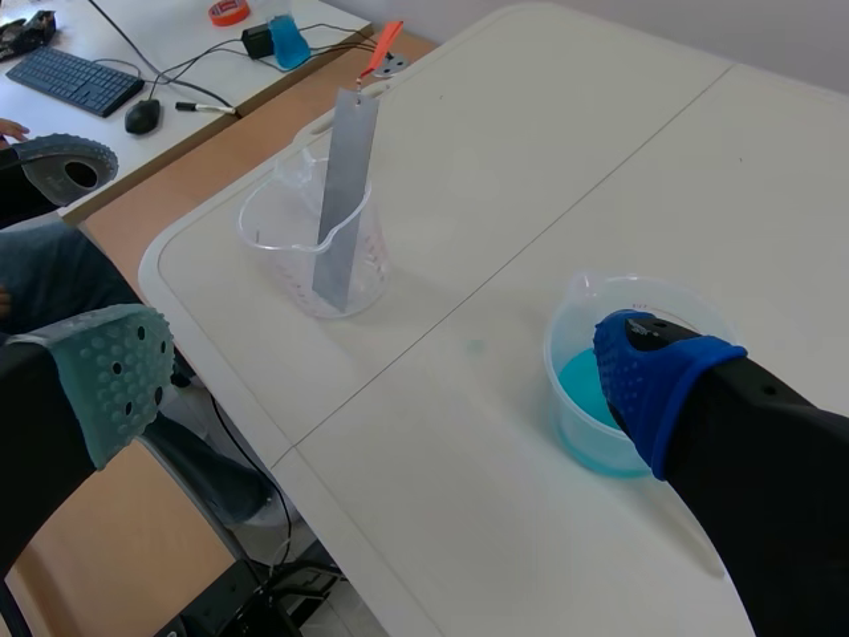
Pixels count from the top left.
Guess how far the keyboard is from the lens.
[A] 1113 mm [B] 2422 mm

A

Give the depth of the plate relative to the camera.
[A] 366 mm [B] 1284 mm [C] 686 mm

A

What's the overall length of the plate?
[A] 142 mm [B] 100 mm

A

